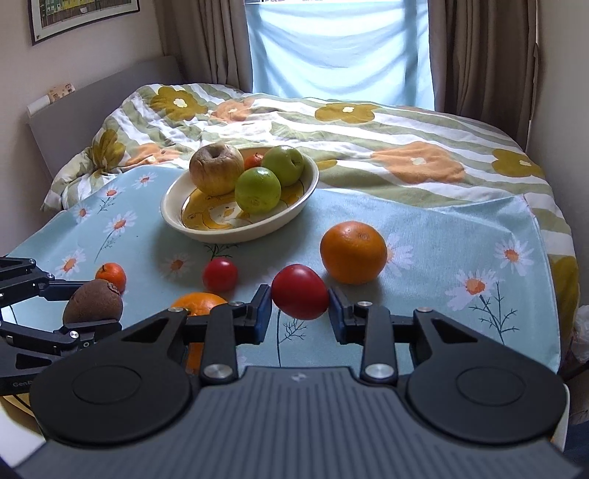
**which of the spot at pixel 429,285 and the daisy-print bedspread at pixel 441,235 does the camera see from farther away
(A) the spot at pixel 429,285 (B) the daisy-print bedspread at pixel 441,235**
B

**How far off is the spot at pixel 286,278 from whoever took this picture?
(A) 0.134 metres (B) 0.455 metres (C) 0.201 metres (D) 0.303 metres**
A

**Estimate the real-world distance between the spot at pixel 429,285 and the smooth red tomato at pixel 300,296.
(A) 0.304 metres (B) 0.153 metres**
B

